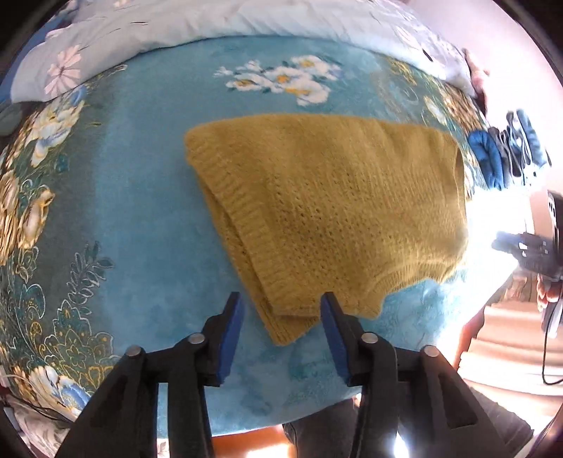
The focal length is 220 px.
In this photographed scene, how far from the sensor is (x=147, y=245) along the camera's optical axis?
212 mm

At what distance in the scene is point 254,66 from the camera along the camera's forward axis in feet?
0.915

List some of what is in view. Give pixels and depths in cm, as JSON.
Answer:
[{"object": "teal floral blanket", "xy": [148, 197], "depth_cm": 21.9}]

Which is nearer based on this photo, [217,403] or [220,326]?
[220,326]

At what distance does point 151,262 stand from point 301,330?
17.7cm

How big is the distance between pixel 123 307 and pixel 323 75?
1.530 ft

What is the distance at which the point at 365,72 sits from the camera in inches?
12.81

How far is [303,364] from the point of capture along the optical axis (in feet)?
0.747

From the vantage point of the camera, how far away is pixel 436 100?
1.219 feet

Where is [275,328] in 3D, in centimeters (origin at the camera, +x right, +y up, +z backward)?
(-0.6, -8.6, -21.0)

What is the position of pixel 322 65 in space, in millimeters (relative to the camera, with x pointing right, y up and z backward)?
(79, 337, -306)

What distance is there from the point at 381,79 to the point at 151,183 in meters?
0.478

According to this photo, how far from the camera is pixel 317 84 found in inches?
11.66

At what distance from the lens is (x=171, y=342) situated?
202 mm

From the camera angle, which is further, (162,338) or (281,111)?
(281,111)

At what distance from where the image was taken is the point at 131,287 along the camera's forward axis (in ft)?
0.658

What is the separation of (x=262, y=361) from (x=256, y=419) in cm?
8.5

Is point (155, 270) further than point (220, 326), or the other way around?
point (155, 270)
